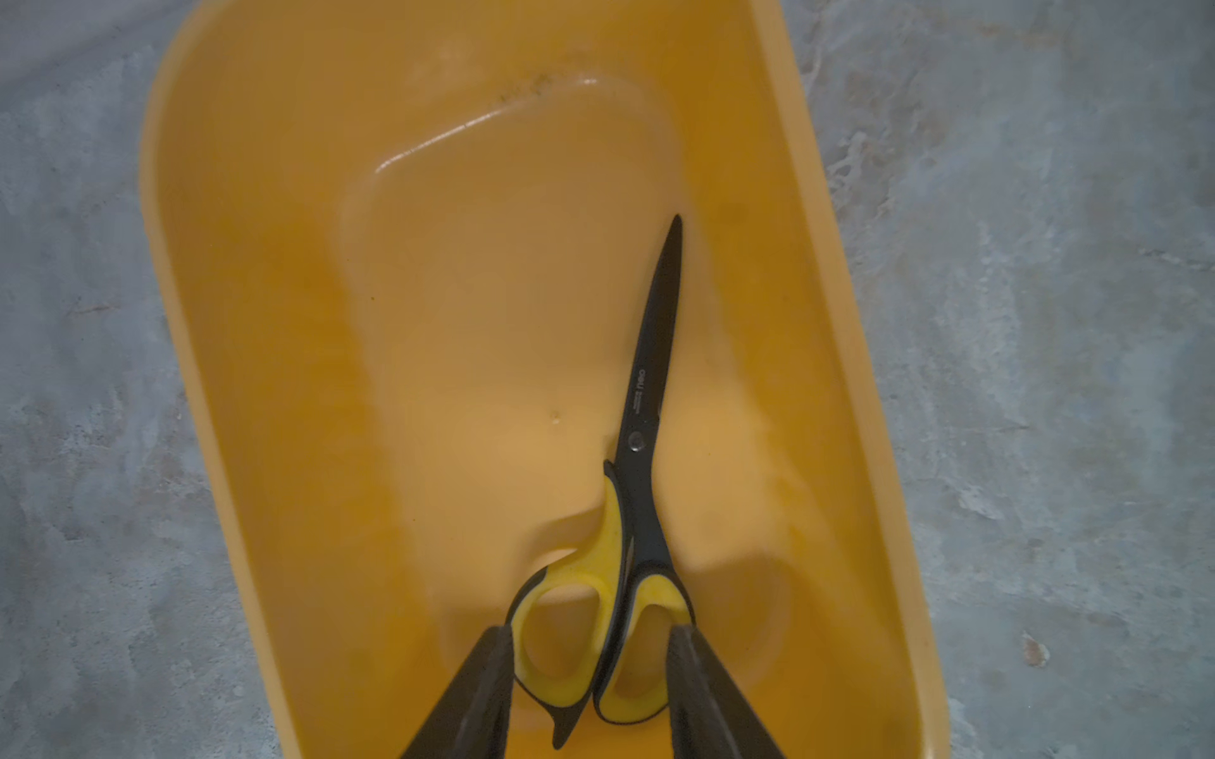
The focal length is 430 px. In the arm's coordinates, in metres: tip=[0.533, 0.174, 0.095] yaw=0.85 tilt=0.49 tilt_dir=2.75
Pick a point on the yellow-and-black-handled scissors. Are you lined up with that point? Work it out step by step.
Yellow-and-black-handled scissors: pixel (626, 567)
Where the gripper would land: (622, 548)
Error right in the image ≈ 0.002 m
Error up in the image ≈ -0.006 m
Image right, in the arm's axes = (cos(yaw), sin(yaw)) = (cos(0.85), sin(0.85)) = (0.660, 0.751)
Image up, in the arm's axes = (-sin(yaw), cos(yaw)) = (-0.751, 0.660)
Move = error right × image right + error up × image up = 0.002 × (0.660, 0.751) + (-0.006) × (-0.751, 0.660) = (0.006, -0.002) m
Goal = tip + move = (0.533, 0.174) + (0.006, -0.002) = (0.539, 0.172) m
Distance to move = √(0.006² + (-0.002)²) = 0.006 m
Lined up (within 0.02 m)? 0.006 < 0.02, so yes
